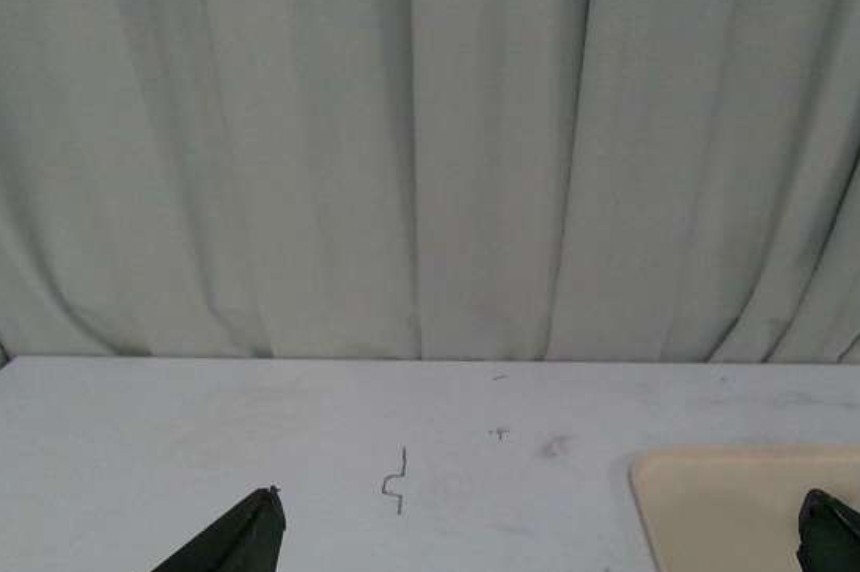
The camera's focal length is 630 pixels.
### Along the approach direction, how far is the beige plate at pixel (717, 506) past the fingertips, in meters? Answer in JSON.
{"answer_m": 0.258}

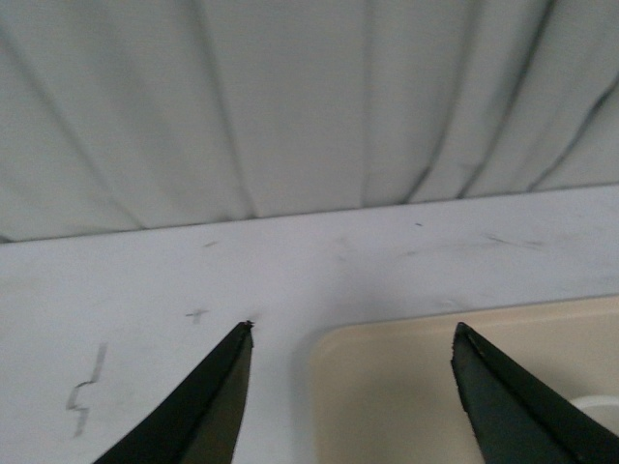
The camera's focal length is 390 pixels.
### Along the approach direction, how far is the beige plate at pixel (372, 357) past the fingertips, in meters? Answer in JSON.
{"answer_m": 0.141}

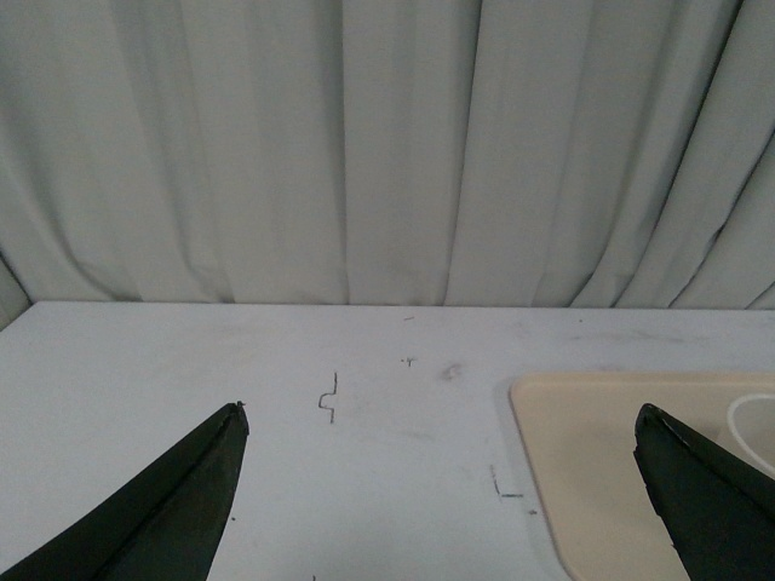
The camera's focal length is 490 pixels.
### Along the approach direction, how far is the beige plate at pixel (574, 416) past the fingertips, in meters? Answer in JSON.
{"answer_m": 0.259}

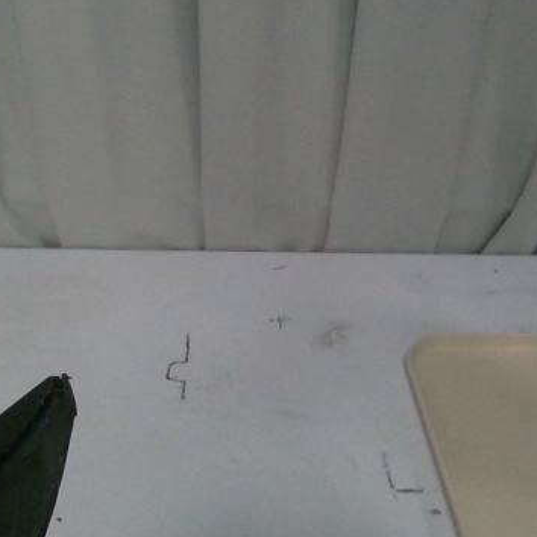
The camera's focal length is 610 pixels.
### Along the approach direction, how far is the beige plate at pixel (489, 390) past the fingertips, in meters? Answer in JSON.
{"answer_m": 0.259}

